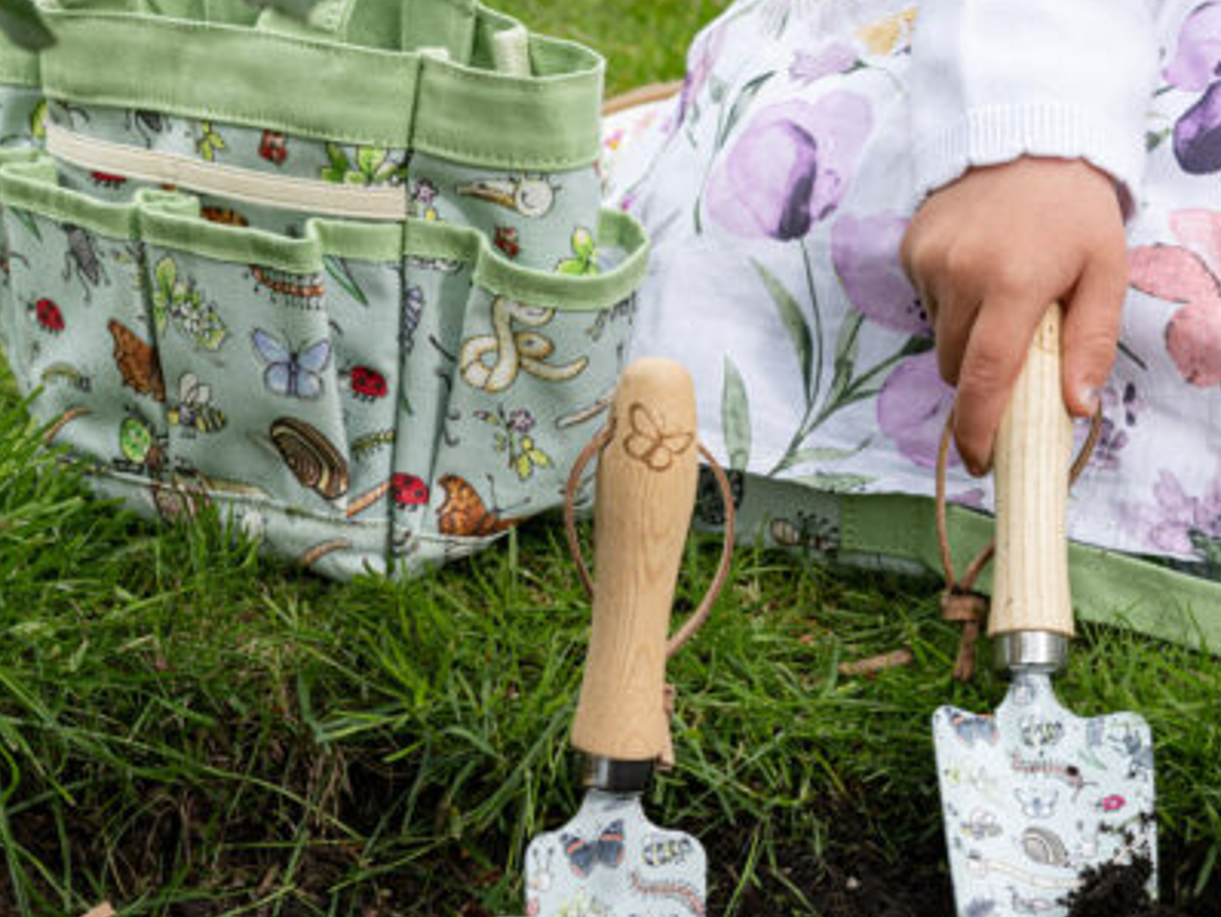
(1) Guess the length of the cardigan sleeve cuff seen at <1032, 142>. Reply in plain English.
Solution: Around 7.3 cm long.
